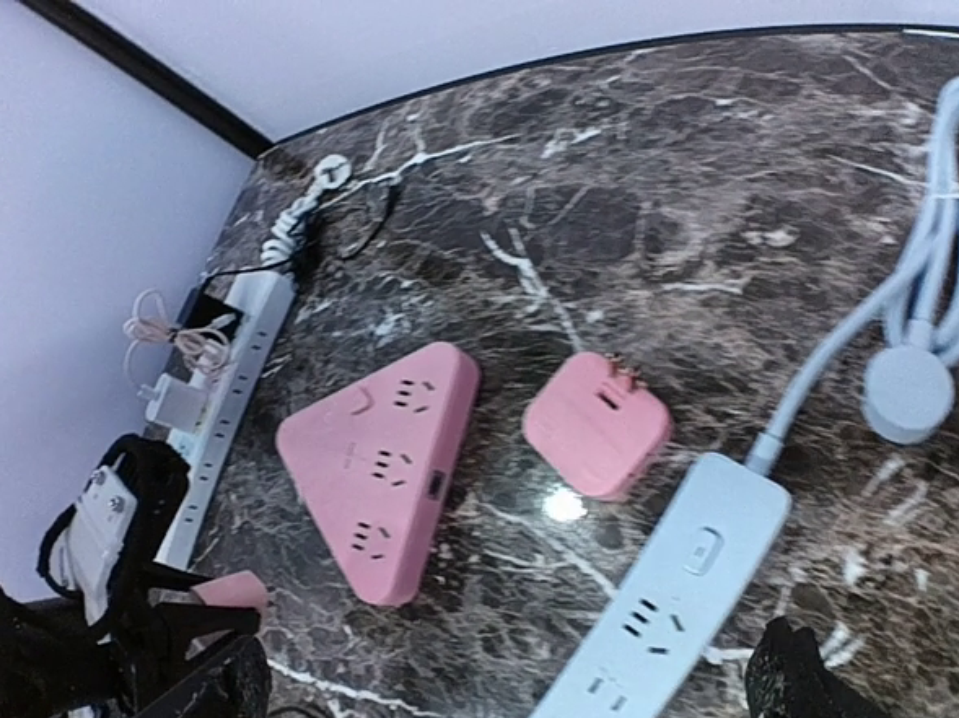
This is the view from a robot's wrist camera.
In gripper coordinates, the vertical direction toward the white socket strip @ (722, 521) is down.
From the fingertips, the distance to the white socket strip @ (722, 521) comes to 140 millimetres.
